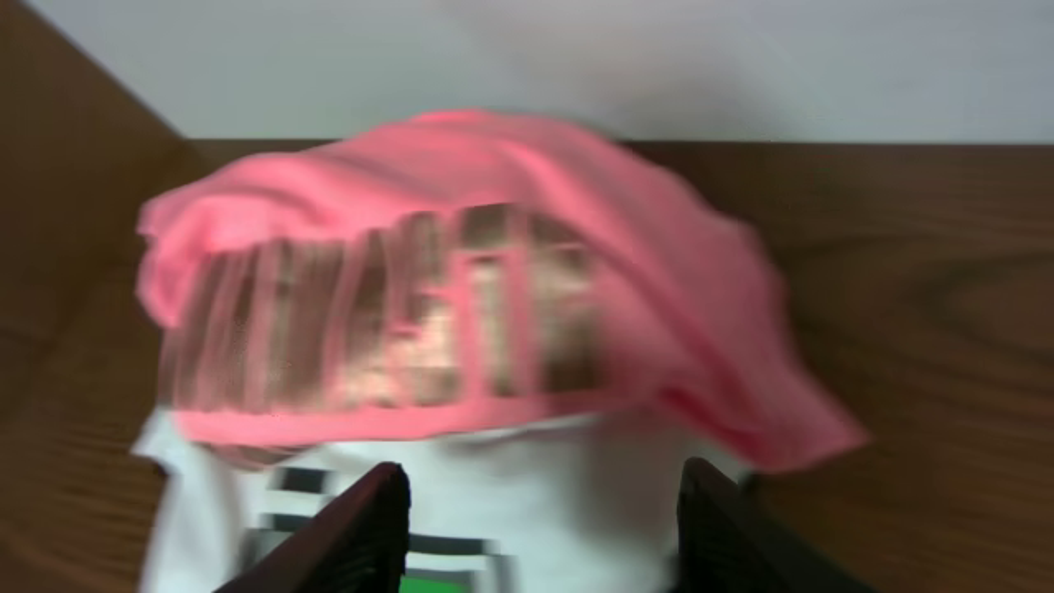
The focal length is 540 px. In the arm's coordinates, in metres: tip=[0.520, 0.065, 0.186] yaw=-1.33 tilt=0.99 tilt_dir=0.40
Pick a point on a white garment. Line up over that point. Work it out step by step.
White garment: pixel (547, 494)
Spot straight below the gripper: (597, 539)
Offset right in the picture ≈ -0.017 m
Offset up in the picture ≈ 0.014 m
Picture right, in the arm's axes = (cos(yaw), sin(yaw)) = (cos(-1.33), sin(-1.33)) = (0.238, -0.971)
Picture up, in the arm's axes = (-sin(yaw), cos(yaw)) = (0.971, 0.238)
Move = offset right × picture right + offset up × picture up = -0.017 × (0.238, -0.971) + 0.014 × (0.971, 0.238) = (0.010, 0.020) m
Target = tip + move = (0.520, 0.065) + (0.010, 0.020) = (0.530, 0.085) m
Distance to move = √(0.010² + 0.020²) = 0.022 m
Lined up already (within 0.02 m)? 0.022 ≥ 0.02, so no
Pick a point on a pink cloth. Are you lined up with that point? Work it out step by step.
Pink cloth: pixel (700, 340)
Spot straight below the gripper: (597, 539)
Offset right in the picture ≈ 0.041 m
Offset up in the picture ≈ 0.064 m
Picture right, in the arm's axes = (cos(yaw), sin(yaw)) = (cos(-1.33), sin(-1.33)) = (0.238, -0.971)
Picture up, in the arm's axes = (-sin(yaw), cos(yaw)) = (0.971, 0.238)
Move = offset right × picture right + offset up × picture up = 0.041 × (0.238, -0.971) + 0.064 × (0.971, 0.238) = (0.072, -0.025) m
Target = tip + move = (0.520, 0.065) + (0.072, -0.025) = (0.592, 0.040) m
Distance to move = √(0.072² + (-0.025)²) = 0.076 m
Lined up (within 0.02 m)? 0.076 ≥ 0.02, so no
